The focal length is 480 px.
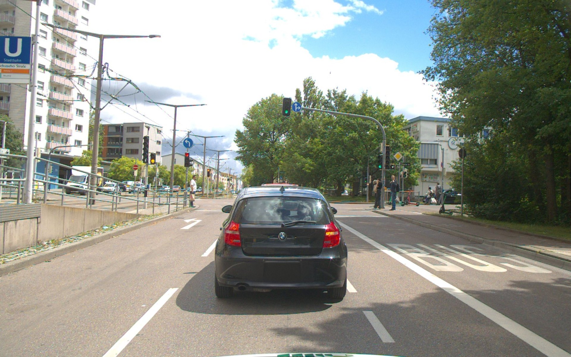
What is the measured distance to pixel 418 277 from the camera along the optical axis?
7.86 m

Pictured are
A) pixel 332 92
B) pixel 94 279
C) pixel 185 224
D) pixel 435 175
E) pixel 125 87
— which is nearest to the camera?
pixel 94 279

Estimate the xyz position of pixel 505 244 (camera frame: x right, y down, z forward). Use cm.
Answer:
(528, 160, 1178)

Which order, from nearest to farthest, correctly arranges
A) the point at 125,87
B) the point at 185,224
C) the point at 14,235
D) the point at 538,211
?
the point at 14,235 < the point at 185,224 < the point at 538,211 < the point at 125,87

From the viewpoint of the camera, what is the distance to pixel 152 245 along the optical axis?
440 inches

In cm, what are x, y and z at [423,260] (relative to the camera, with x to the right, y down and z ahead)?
(266, 162, 961)

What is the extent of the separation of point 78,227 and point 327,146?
54127mm

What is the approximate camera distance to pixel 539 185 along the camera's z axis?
20.3 metres

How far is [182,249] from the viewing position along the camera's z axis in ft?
34.9

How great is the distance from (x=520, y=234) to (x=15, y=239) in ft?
41.7

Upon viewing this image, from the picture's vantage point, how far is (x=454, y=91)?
19188 millimetres

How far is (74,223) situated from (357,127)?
1908 inches

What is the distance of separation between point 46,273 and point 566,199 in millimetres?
19518

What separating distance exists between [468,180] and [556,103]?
8.83 m

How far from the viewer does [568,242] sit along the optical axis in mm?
12122

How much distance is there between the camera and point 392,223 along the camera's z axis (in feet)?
60.9

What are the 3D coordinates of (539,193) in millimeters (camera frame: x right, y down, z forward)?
(10548, 708, 20362)

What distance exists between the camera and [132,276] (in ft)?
24.6

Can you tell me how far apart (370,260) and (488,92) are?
7447 mm

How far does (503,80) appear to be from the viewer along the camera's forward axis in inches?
539

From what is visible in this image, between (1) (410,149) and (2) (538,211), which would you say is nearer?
(2) (538,211)

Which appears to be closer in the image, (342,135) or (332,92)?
(342,135)
